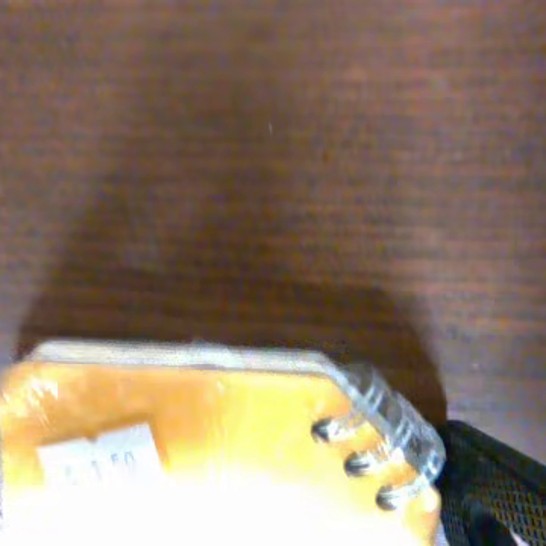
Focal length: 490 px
The lateral offset of the white barcode sticker seen at 117,457 from the gripper fingertips is 1.4 cm to the left.
